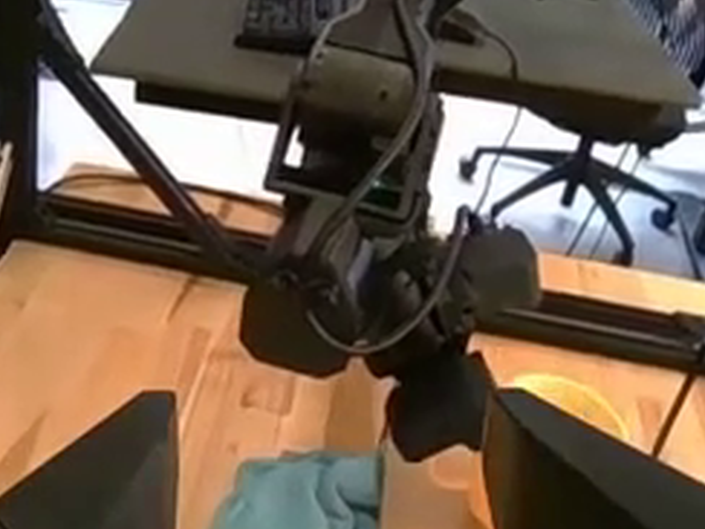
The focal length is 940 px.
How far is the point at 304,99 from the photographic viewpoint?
480 millimetres

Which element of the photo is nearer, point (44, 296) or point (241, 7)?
point (44, 296)

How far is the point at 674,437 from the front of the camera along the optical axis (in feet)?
2.872

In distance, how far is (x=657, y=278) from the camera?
110.1 centimetres

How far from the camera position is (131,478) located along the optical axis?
0.078 m

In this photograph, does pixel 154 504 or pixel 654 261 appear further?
pixel 654 261

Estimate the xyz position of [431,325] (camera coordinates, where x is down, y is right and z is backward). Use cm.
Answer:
(3.2, 4.1, -50.6)

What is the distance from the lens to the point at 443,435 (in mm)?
522

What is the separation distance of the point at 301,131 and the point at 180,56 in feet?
2.806

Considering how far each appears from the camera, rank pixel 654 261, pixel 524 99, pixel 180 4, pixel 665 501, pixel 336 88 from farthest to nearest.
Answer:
pixel 654 261, pixel 180 4, pixel 524 99, pixel 336 88, pixel 665 501

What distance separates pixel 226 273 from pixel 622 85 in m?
0.611

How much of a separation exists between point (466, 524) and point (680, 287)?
0.533 m

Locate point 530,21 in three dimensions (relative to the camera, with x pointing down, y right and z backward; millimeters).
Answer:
(-359, 258, -1409)

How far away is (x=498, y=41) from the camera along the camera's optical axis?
1292mm

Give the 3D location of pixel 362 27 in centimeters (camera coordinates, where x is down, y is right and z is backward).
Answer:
(-12.5, 0.4, -49.4)

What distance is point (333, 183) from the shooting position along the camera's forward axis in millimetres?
477

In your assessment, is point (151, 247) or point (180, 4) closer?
point (151, 247)

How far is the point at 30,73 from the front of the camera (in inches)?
33.44

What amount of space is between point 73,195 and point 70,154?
0.369 feet

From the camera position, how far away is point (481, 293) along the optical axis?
0.531 m

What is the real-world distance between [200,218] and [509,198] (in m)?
2.156

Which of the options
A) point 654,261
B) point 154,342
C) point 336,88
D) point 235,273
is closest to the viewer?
point 336,88

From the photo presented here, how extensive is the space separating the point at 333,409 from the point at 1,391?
0.933 ft
